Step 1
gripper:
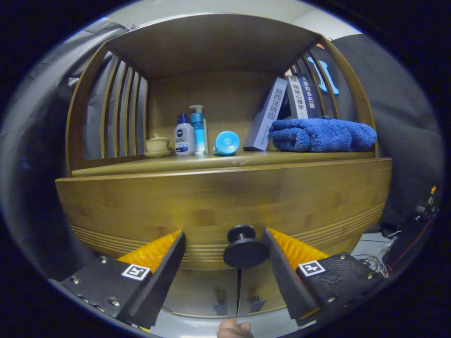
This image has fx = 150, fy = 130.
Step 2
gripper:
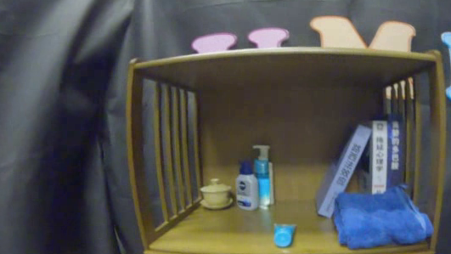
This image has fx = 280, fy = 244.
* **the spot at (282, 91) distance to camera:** 764 millimeters
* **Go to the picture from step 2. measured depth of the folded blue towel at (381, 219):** 376 millimeters
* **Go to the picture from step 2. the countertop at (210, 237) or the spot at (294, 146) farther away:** the spot at (294, 146)
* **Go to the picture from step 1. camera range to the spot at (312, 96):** 325 millimeters
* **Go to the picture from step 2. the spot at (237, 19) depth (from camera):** 880 millimeters
